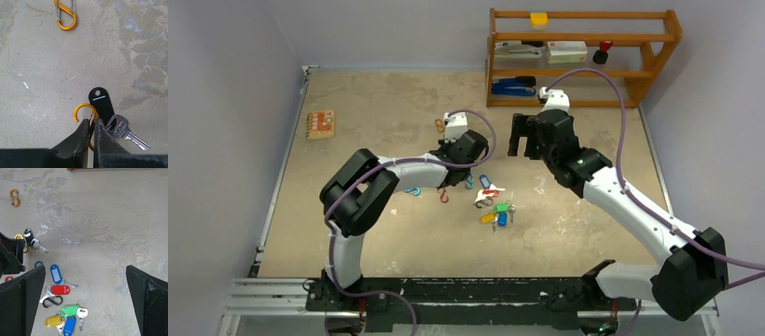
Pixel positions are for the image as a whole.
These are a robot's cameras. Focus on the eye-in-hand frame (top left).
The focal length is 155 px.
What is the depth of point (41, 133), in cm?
16.7
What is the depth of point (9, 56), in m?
0.175
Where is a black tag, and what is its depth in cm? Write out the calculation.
Location: (101, 101)
Edge pixels: (92, 89), (111, 117)
Apparent size = sqrt((111 - 92)^2 + (117 - 89)^2) = 34 px
Actual size ≈ 3.7 cm
Depth = focal length * actual size / apparent size = 155 * 3.7 / 34 = 16.9 cm
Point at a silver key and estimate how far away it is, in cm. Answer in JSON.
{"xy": [126, 133], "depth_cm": 16.6}
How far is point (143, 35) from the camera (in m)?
0.178
